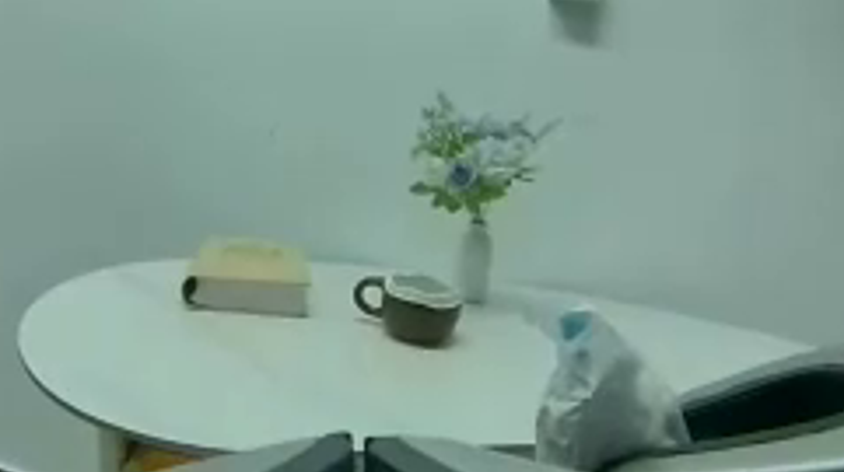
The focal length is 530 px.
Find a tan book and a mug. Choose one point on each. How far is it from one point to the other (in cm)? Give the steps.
Tan book: pixel (250, 277), depth: about 65.3 cm
Mug: pixel (414, 305), depth: about 61.5 cm
Difference in the image plane: about 20.4 cm
Depth difference = 65.3 - 61.5 = 3.8 cm
Distance = sqrt(difference in the image plane^2 + depth difference^2) = sqrt(20.4^2 + 3.8^2) = 20.8 cm
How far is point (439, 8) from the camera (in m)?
0.921
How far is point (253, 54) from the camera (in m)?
0.942
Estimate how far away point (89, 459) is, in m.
1.036
